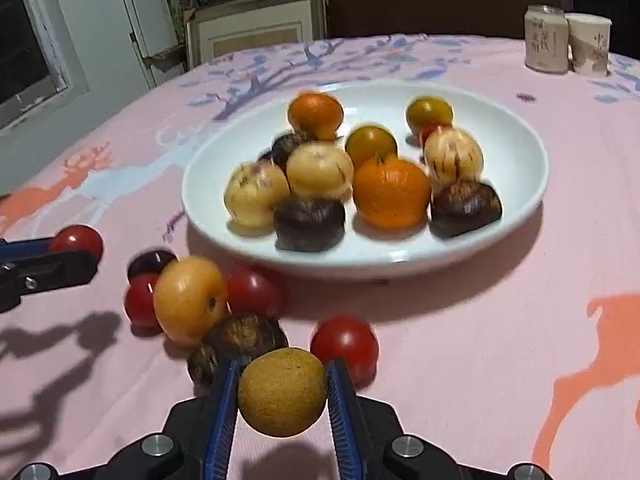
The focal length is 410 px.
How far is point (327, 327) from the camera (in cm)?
17.4
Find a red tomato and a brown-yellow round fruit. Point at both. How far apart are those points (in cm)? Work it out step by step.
Red tomato: at (349, 339), depth ≈ 16.7 cm
Brown-yellow round fruit: at (282, 387), depth ≈ 11.4 cm
Gap in the image plane ≈ 2.8 cm
Depth gap = 16.7 − 11.4 = 5.3 cm
Straight-line distance = √(gap in the image plane² + depth gap²) = √(2.8² + 5.3²) = 6.0 cm
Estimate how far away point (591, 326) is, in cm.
16.1
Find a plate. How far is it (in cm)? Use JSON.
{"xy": [515, 155], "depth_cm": 25.1}
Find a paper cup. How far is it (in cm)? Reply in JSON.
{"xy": [589, 32], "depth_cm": 36.5}
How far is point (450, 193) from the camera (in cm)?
21.6
